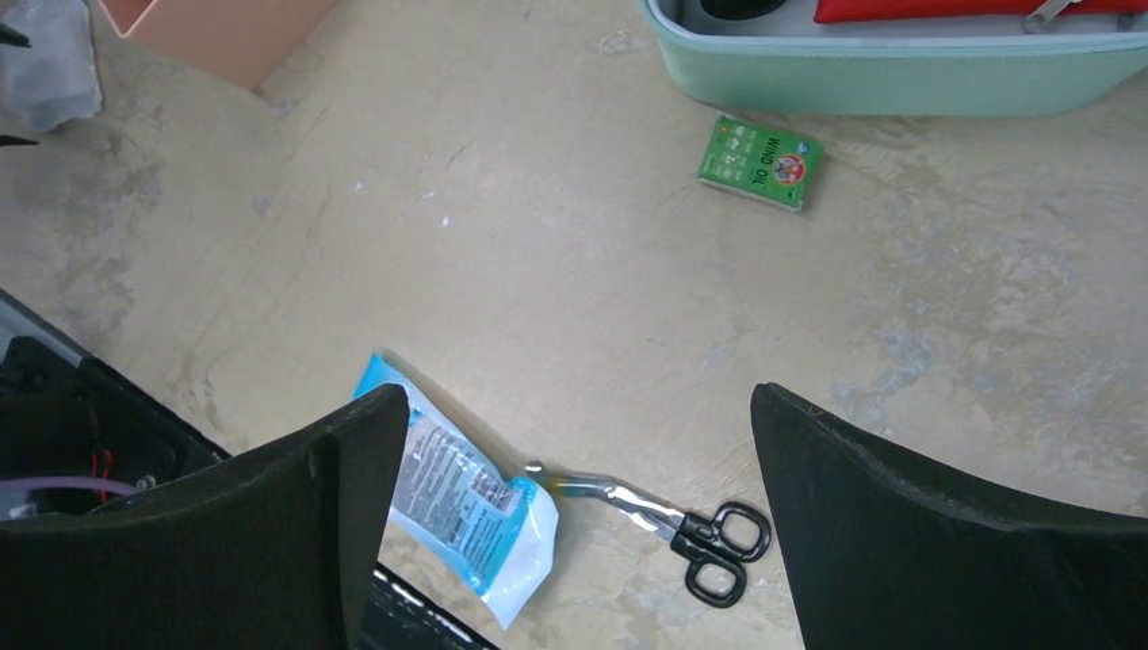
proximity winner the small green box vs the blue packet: The small green box.
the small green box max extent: 2 in.
